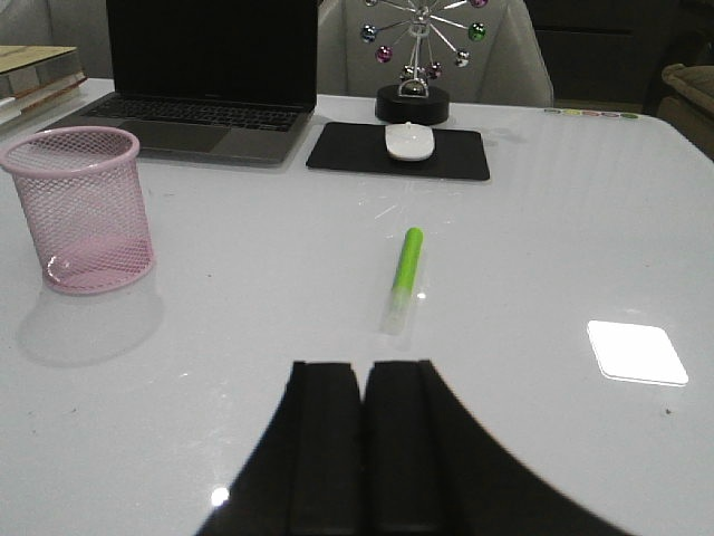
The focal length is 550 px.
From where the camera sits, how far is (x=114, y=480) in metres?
0.278

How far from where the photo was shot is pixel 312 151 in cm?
66.2

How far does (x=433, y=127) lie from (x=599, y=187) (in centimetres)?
24.5

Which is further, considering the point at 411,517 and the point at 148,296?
the point at 148,296

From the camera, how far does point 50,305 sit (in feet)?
1.296

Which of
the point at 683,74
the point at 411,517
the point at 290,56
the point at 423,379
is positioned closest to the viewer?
the point at 411,517

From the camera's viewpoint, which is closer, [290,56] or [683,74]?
[290,56]

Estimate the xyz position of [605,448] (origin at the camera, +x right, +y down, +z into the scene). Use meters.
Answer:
(0.138, 0.106, 0.304)

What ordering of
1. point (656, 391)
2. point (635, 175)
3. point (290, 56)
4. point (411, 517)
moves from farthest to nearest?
point (290, 56)
point (635, 175)
point (656, 391)
point (411, 517)

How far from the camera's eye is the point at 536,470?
0.956 feet

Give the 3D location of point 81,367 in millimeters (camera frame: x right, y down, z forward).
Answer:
(-169, 70, 344)

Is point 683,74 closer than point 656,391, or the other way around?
point 656,391

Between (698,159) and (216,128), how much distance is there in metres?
0.597

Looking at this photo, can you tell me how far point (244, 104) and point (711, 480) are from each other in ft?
2.242

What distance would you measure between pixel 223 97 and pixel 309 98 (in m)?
0.126

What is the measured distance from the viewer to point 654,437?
31.2cm

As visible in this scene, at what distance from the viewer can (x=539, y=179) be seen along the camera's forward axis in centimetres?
61.5

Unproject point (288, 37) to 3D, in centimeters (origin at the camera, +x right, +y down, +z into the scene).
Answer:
(-8.9, -29.9, 75.8)

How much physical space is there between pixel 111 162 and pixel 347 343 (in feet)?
0.653

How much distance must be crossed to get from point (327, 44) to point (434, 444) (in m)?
0.968

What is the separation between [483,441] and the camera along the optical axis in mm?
85

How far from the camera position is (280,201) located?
0.548 metres

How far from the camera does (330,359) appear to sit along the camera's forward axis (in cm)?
35.7
